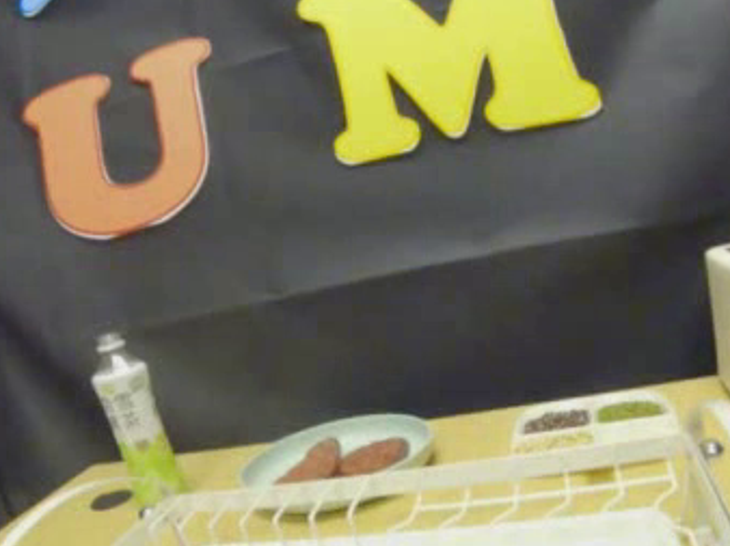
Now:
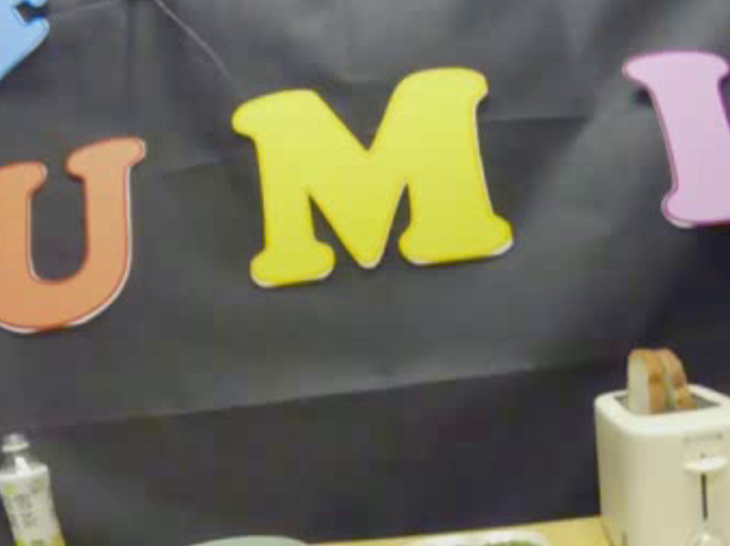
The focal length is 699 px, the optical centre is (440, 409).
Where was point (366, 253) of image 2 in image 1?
[452, 124]
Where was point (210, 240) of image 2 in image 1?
[288, 126]
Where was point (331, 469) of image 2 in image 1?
[439, 345]
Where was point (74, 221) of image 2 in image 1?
[145, 124]
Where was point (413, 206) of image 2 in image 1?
[496, 74]
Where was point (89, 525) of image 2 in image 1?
[192, 423]
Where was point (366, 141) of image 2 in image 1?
[439, 17]
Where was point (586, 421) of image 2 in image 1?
[696, 278]
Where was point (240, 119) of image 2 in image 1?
[306, 7]
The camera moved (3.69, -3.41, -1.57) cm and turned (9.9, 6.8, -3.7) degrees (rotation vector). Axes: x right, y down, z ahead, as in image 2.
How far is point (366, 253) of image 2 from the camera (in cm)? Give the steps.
In image 1: (452, 124)
Lens distortion: too large to triangulate
Depth ≈ 89.8 cm
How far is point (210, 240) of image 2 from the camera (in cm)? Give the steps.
In image 1: (288, 126)
Lens distortion: too large to triangulate
Depth ≈ 89.4 cm
